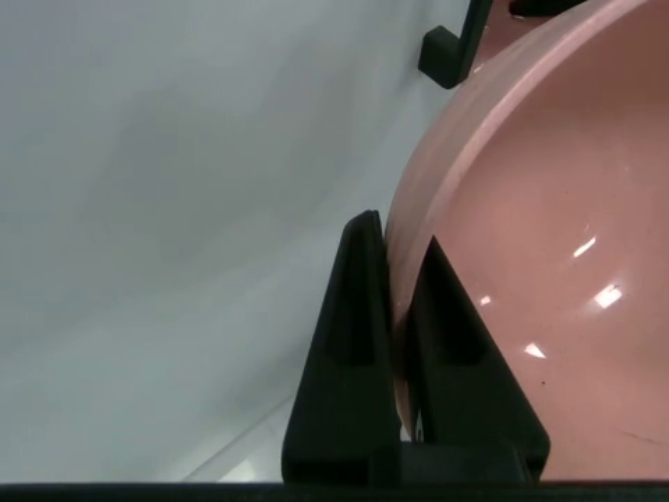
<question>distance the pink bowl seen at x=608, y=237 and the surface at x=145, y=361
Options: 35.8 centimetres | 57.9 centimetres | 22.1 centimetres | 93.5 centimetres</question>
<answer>22.1 centimetres</answer>
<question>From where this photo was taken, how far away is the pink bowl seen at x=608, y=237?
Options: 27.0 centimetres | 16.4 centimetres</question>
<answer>16.4 centimetres</answer>
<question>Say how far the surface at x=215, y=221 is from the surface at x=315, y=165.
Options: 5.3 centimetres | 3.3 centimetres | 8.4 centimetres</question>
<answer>5.3 centimetres</answer>
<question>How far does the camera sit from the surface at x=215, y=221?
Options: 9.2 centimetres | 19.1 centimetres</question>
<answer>19.1 centimetres</answer>
